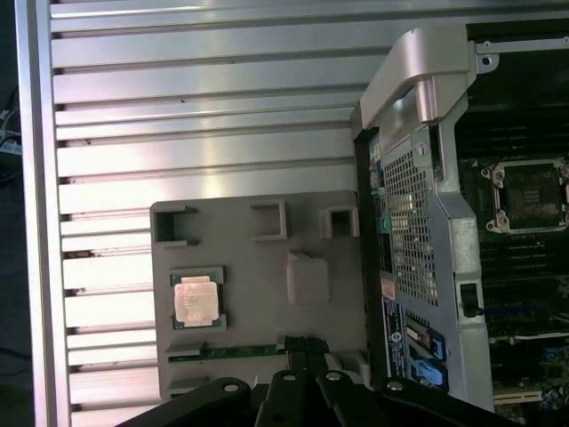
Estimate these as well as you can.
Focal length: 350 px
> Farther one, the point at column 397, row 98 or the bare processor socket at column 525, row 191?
bare processor socket at column 525, row 191
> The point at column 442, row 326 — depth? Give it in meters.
0.228
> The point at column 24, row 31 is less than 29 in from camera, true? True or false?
true
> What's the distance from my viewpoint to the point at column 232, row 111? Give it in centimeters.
38.0
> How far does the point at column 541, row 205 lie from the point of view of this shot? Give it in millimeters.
360
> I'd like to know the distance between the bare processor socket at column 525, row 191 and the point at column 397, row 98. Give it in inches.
8.3
